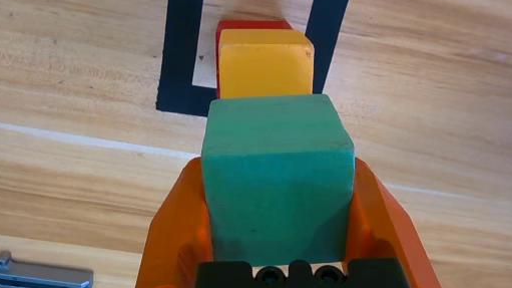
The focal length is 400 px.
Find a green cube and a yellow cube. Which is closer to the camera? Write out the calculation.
Green cube: pixel (277, 178), depth ≈ 10.9 cm
Yellow cube: pixel (265, 70), depth ≈ 16.1 cm
Compare the depths: 10.9 < 16.1
Closer: green cube
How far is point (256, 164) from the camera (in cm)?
10.8
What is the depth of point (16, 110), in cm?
25.0
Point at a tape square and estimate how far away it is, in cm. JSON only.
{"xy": [183, 34], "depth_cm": 23.3}
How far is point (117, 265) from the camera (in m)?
0.305
